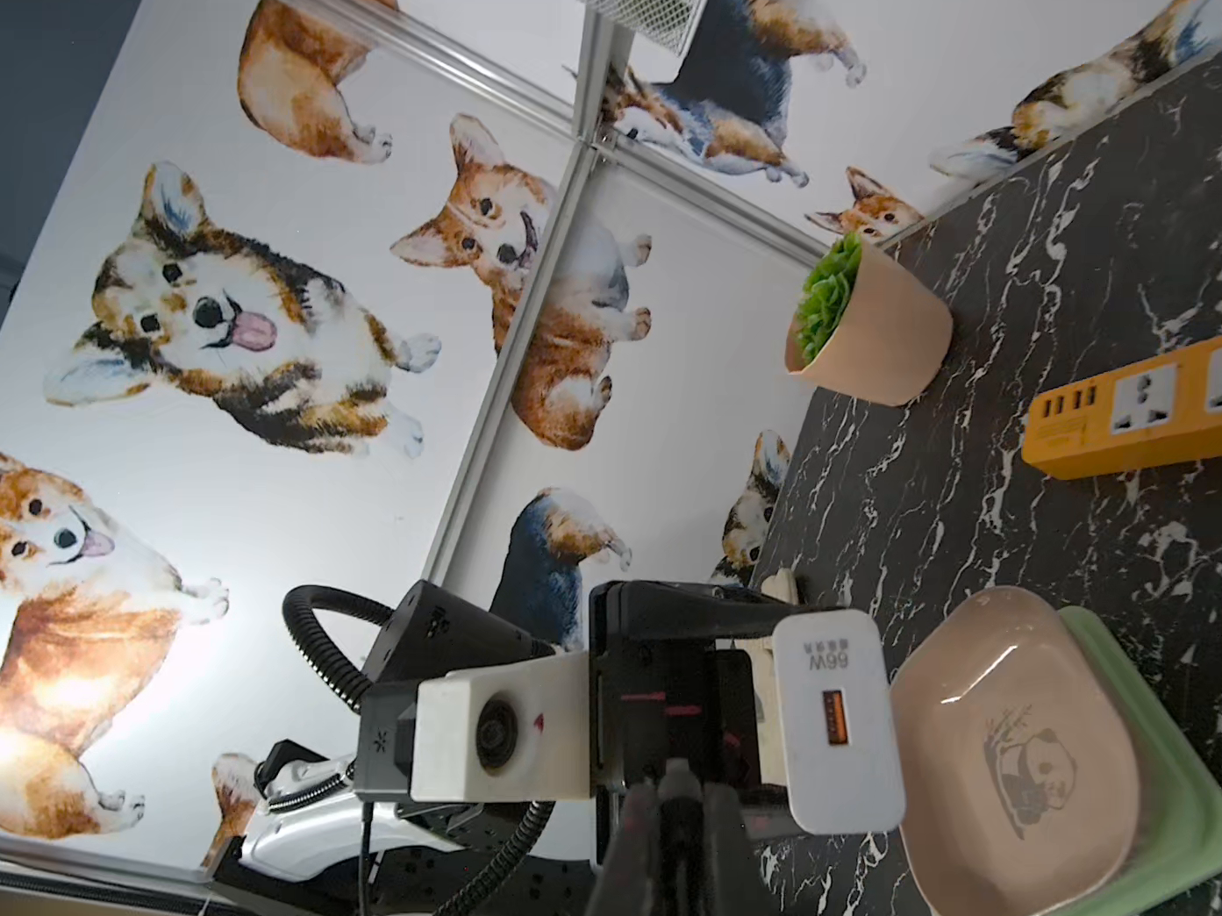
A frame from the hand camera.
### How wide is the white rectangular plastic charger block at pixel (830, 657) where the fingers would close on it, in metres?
I'd put it at 0.028 metres.

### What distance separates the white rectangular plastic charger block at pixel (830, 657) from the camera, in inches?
The white rectangular plastic charger block at pixel (830, 657) sits about 5.9 inches away.

